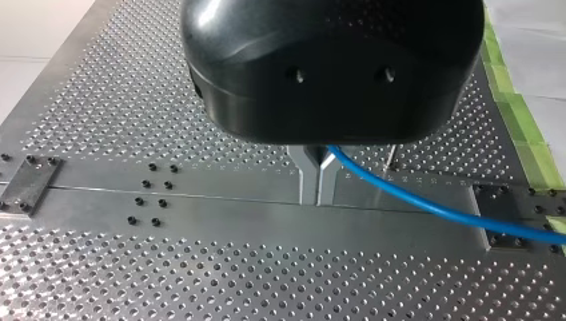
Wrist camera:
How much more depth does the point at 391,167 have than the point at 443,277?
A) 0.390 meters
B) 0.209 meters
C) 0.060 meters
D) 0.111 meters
D

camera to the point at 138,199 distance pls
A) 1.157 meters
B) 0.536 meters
B

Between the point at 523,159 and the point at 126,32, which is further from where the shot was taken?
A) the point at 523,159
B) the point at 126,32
B

